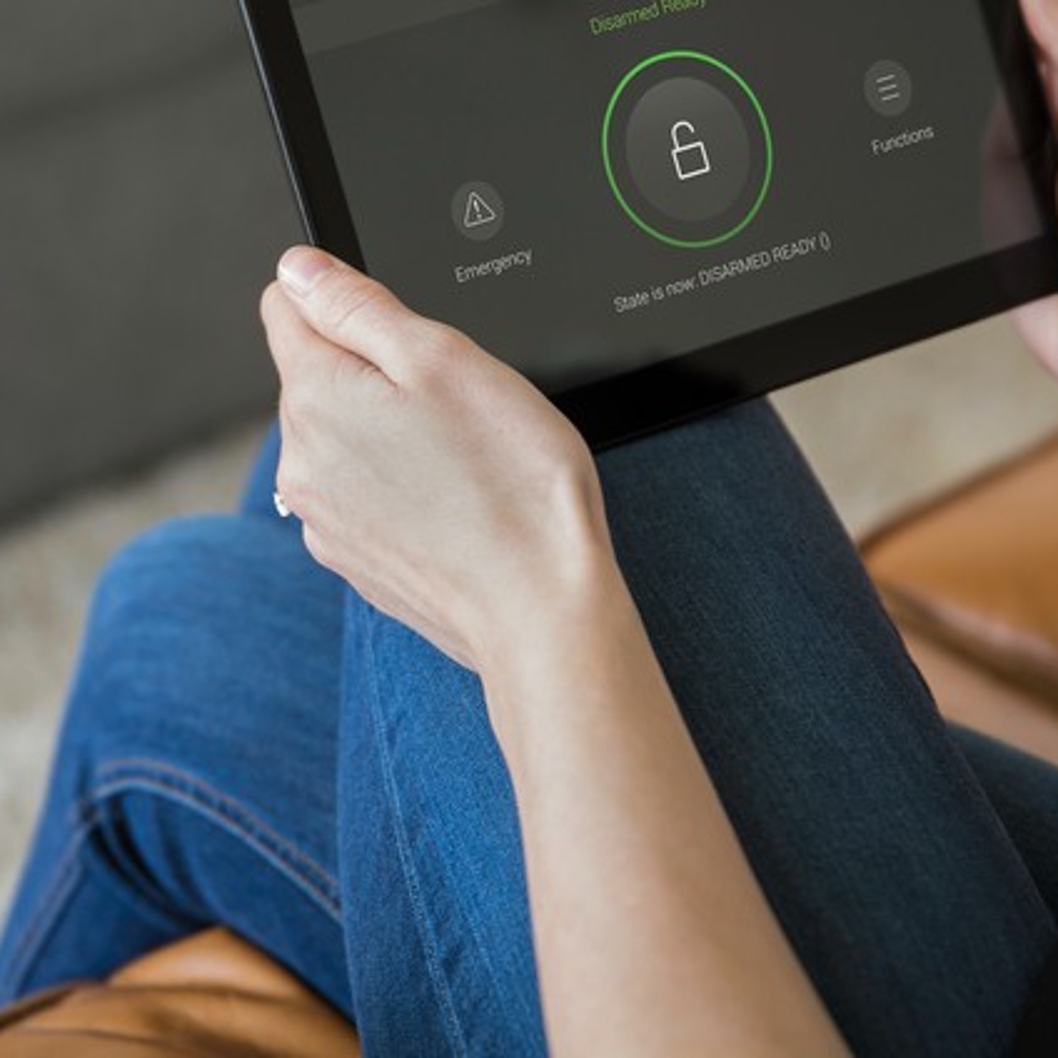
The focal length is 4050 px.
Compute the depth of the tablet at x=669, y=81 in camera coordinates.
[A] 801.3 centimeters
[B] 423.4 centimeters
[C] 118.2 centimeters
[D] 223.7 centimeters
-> [C]
